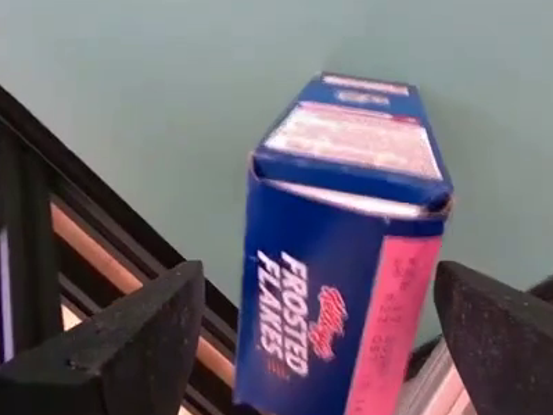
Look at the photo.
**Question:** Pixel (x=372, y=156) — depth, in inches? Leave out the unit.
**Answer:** 3.9

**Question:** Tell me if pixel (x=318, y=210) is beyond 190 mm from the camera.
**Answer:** No.

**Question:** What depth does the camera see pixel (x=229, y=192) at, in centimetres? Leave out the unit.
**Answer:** 23.3

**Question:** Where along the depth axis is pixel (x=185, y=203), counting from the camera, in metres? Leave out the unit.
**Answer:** 0.241

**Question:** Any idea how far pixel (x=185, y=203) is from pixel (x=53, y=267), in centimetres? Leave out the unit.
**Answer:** 7.1

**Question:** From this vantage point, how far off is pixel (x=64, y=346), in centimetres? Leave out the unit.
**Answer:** 6.6

